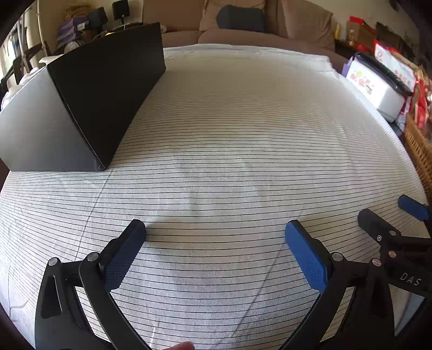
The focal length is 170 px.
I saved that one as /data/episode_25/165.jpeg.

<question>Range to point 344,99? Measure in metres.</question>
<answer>About 0.255 metres.</answer>
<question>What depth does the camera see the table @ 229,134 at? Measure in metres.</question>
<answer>About 0.170 metres.</answer>
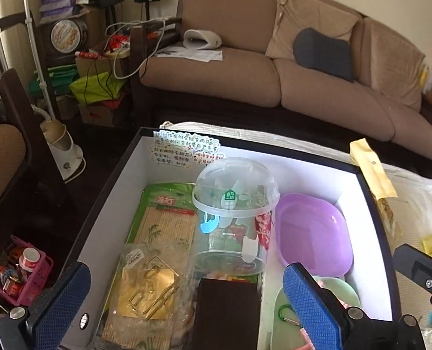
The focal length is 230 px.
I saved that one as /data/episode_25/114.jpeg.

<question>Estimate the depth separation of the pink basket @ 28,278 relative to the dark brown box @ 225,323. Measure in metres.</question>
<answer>About 0.255 metres.</answer>
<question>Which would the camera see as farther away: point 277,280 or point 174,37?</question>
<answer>Point 174,37.</answer>
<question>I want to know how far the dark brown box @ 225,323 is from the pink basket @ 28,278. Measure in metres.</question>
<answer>About 0.643 metres.</answer>
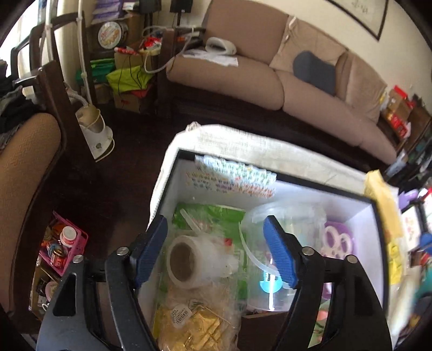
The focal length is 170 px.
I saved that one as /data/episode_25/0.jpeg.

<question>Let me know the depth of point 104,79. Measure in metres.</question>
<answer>About 0.843 metres.</answer>
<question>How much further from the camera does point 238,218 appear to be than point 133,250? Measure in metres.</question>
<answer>About 0.164 metres.</answer>
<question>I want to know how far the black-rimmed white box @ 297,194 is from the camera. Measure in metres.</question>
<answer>About 0.192 metres.</answer>
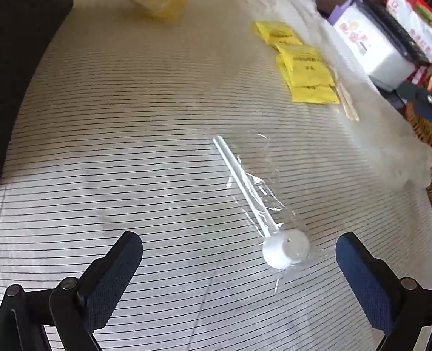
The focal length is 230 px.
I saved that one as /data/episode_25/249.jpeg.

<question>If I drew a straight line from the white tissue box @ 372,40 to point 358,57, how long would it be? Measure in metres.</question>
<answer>About 0.048 metres.</answer>
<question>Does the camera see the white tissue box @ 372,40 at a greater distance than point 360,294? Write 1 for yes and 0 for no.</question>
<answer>1</answer>
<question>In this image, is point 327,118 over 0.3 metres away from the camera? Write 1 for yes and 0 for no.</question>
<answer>0</answer>
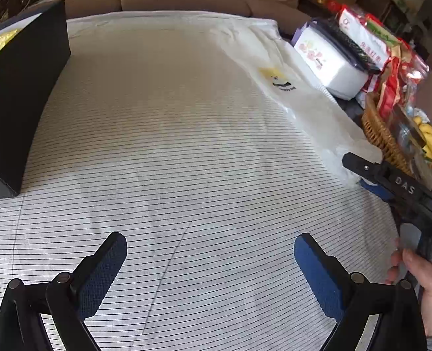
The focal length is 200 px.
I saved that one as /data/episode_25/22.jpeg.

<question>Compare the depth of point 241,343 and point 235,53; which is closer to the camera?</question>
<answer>Point 241,343.</answer>
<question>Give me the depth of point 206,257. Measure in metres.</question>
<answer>About 0.162 metres.</answer>
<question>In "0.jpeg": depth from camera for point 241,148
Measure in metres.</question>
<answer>About 0.345 metres.</answer>
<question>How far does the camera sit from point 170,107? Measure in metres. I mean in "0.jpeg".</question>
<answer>About 0.911 metres.</answer>
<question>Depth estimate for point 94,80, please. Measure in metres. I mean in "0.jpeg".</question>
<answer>About 0.826 metres.</answer>
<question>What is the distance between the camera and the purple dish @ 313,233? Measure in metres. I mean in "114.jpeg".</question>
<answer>About 0.296 metres.</answer>
